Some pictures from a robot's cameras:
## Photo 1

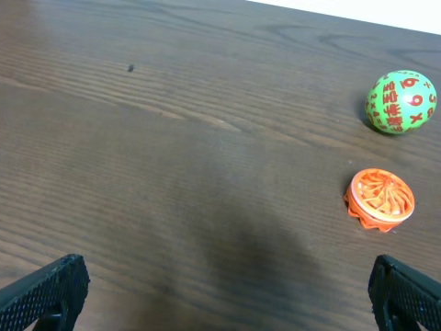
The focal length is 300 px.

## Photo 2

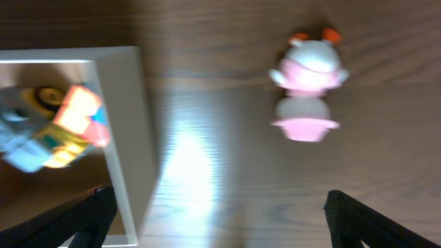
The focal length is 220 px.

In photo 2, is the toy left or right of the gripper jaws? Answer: Right.
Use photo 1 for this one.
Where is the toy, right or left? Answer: Right.
